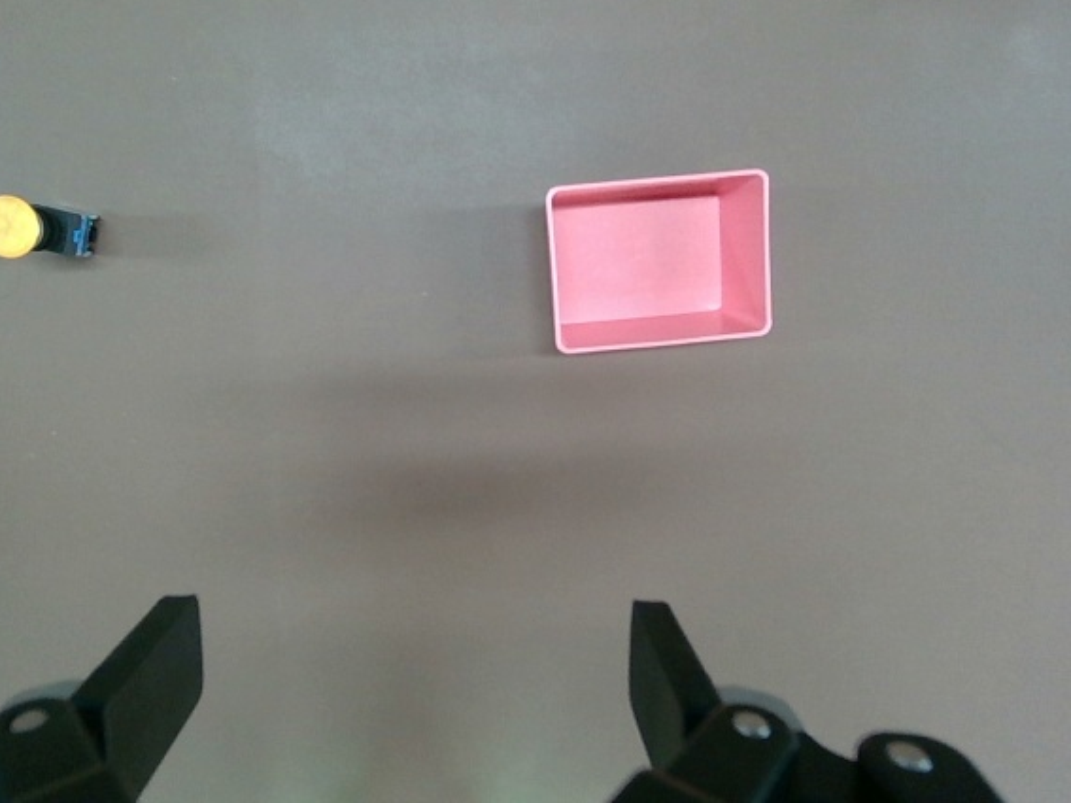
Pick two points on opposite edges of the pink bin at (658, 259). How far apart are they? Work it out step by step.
True span ≈ 15.1 cm
Edge pixels: (552, 270), (768, 252)
Apparent span = sqrt((768 - 552)^2 + (270 - 252)^2) = 217 px
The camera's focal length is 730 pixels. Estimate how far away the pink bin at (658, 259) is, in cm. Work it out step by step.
Distance from the camera = focal length * true span / apparent span = 730 * 15.1 / 217 = 50.8 cm
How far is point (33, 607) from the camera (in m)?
0.58
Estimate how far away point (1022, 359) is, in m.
0.56
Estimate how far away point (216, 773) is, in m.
0.61
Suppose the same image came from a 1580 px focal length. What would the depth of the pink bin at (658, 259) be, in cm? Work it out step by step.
Distance from the camera = focal length * true span / apparent span = 1580 * 15.1 / 217 = 109.9 cm
